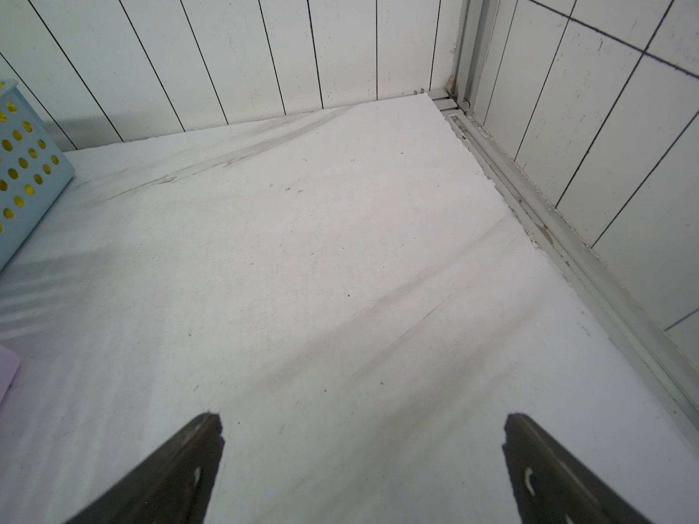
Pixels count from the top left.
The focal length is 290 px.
Q1. Tell me which of point (252, 90) and point (226, 177) is more distant from the lens. Tell me briefly.
A1. Farther: point (252, 90)

Q2. Tell me which of point (259, 433) and point (395, 85) is more distant from the lens. Tell me briefly.
A2. Farther: point (395, 85)

Q3. Tell me which of point (226, 98) and point (51, 456) is more distant from the lens. Tell me briefly.
A3. Farther: point (226, 98)

Q4. Say whether point (73, 400) is located less than 10 in from the camera that shot this.
A4. Yes

Q5. Distance of point (73, 400) relative to point (395, 85)? Tell me briefly.
A5. They're about 17.3 in apart.

Q6. I want to know how far point (226, 177) is from point (51, 456). Tell me briefly.
A6. My estimate is 8.9 in.

